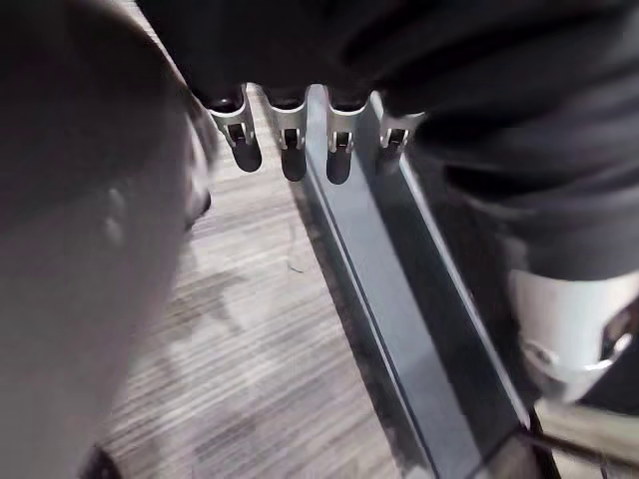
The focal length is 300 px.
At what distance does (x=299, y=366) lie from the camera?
22.80 inches

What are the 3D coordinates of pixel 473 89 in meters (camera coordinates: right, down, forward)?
(0.028, -0.031, 0.059)

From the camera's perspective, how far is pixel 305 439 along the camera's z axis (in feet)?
1.824

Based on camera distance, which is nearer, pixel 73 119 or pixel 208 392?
pixel 73 119

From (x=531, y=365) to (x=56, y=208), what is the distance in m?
0.171

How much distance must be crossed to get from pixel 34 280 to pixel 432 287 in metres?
0.545

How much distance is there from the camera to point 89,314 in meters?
0.105

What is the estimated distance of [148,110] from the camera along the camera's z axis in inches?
4.51

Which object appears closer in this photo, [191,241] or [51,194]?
[51,194]

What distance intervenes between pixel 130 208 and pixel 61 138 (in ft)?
0.102

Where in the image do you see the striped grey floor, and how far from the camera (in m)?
(250,328), 0.561 m

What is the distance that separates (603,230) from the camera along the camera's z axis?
6.8cm

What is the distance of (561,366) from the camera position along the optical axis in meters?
0.106

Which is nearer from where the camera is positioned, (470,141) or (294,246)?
(470,141)

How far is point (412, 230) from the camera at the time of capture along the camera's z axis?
560mm

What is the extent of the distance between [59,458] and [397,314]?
1.526 ft

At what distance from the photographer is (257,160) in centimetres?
14.4

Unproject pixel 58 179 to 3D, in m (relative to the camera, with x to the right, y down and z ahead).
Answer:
(-0.080, -0.021, 0.090)
